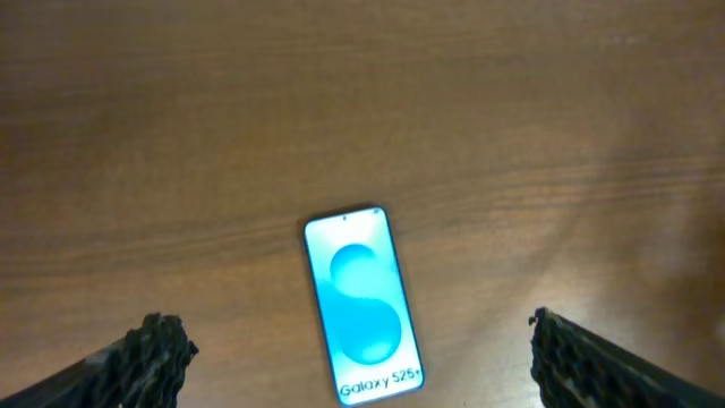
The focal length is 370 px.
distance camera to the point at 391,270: 12.7 in
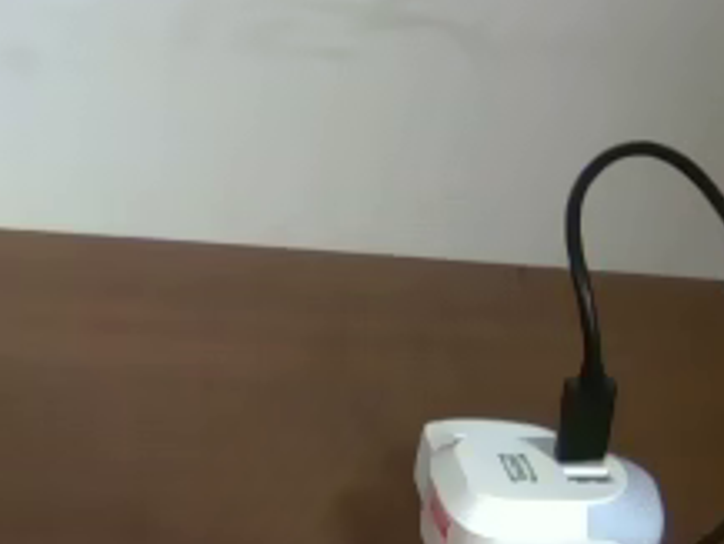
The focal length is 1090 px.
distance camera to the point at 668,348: 22.9 in
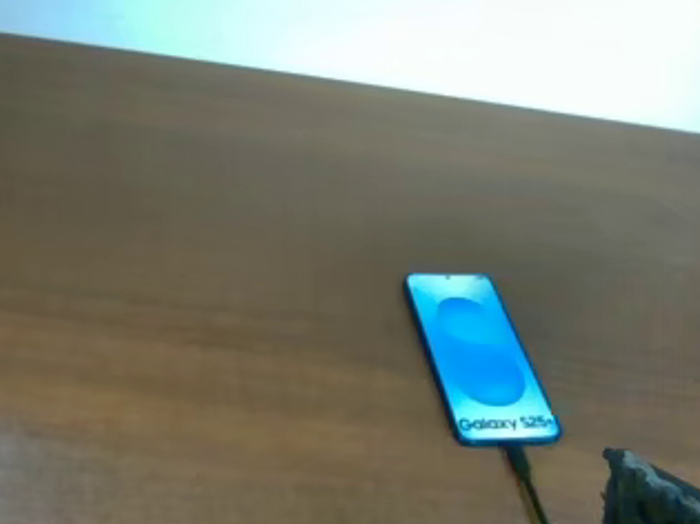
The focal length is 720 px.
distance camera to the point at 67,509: 15.5 in
